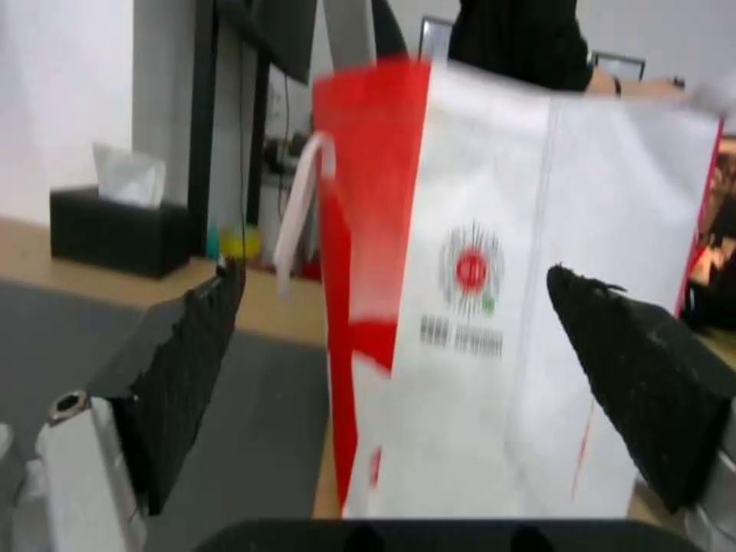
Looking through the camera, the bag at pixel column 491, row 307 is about 25 cm away.
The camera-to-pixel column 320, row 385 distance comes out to 50 cm.
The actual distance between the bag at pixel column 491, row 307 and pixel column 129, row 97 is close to 84 cm.
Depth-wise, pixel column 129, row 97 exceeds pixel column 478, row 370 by 52 cm.
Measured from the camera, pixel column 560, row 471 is 26 cm away.
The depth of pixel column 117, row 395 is 7 cm.
